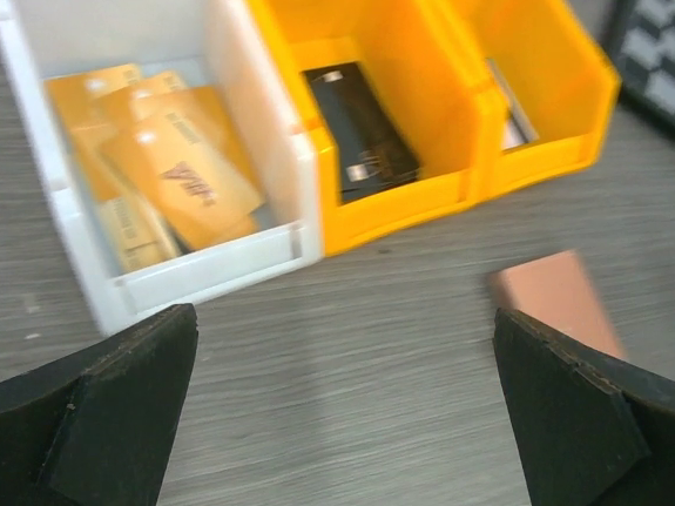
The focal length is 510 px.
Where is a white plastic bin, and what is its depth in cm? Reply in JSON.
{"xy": [74, 21], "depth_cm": 26.8}
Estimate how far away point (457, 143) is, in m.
0.331
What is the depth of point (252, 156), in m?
0.311
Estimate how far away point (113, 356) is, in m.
0.102
